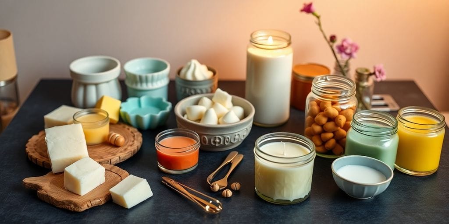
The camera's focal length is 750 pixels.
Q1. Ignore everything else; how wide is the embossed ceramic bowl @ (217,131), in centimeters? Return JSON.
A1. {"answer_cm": 11.6}

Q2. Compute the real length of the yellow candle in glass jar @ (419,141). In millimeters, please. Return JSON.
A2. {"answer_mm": 100}

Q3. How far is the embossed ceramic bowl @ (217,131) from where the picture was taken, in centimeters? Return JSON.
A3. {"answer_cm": 115.8}

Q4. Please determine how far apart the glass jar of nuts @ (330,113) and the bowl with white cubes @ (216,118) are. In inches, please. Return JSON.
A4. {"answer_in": 7.0}

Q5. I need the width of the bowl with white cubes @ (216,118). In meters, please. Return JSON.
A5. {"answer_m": 0.123}

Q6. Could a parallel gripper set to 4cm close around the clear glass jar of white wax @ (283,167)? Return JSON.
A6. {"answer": false}

